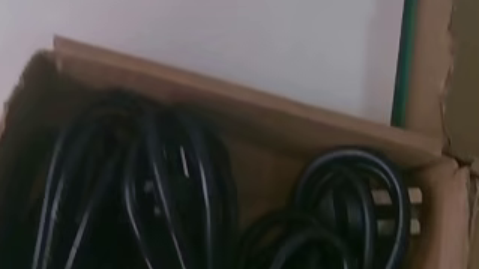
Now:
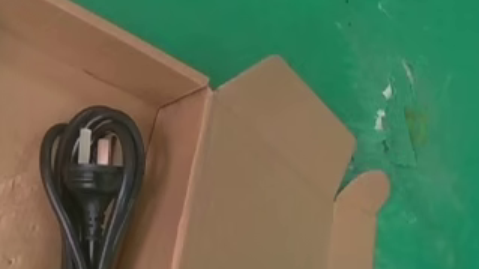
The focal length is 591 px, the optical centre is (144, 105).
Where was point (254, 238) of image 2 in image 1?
out of view
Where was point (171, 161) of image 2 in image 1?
out of view
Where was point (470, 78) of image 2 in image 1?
out of view
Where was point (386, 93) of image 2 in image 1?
out of view
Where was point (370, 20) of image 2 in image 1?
out of view
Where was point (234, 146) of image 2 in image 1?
out of view
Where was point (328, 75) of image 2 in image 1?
out of view
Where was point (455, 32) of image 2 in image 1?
out of view
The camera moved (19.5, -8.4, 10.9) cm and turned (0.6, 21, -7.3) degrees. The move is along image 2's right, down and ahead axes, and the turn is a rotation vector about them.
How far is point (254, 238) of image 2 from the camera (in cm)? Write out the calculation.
Same point in image 1: out of view, so can't triangulate
Estimated depth ≈ 37.3 cm
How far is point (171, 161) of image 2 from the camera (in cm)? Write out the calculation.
Same point in image 1: out of view, so can't triangulate
Estimated depth ≈ 35.4 cm
